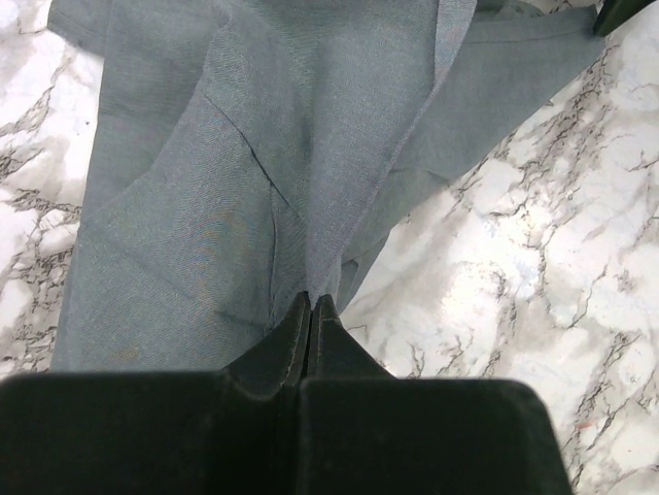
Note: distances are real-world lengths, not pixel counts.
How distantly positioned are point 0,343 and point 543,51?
408 millimetres

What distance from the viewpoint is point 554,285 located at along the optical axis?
0.934ft

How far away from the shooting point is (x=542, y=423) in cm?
3.2

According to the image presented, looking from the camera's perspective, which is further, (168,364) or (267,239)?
(267,239)

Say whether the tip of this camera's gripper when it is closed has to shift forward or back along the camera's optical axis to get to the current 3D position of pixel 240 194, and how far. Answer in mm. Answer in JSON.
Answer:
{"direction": "forward", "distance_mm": 40}

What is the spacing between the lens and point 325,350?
0.091 m

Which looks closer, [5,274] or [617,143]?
[5,274]

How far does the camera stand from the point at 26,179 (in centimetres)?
25.6

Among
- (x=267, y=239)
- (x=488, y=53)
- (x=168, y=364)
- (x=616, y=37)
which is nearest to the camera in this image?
(x=168, y=364)

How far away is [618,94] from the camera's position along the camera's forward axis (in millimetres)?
295

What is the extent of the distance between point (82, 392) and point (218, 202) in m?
0.157

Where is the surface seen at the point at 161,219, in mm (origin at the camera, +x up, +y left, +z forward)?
(15, 75, 177)

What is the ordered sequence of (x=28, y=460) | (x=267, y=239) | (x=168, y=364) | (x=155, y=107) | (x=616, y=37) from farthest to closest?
(x=616, y=37) → (x=155, y=107) → (x=267, y=239) → (x=168, y=364) → (x=28, y=460)

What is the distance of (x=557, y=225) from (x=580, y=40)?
12.9 cm

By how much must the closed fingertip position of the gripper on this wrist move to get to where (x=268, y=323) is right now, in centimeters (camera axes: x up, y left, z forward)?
(-1.7, 2.6, 5.5)

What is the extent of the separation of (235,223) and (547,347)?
0.232 meters

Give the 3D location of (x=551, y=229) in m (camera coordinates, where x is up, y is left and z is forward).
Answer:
(0.016, -0.157, 0.286)

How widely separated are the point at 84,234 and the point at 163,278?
0.127ft

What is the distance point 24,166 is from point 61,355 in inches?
5.86

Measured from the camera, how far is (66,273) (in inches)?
10.07

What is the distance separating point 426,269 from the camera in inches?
10.89

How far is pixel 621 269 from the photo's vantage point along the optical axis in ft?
0.951

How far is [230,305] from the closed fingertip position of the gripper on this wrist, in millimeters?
56

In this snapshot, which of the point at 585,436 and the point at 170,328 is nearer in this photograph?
the point at 170,328

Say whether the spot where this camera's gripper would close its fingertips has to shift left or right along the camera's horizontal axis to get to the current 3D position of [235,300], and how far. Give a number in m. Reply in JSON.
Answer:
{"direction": "left", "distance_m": 0.039}

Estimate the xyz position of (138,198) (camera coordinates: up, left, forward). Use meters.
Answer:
(0.024, 0.086, 0.178)

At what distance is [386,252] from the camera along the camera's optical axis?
0.900ft
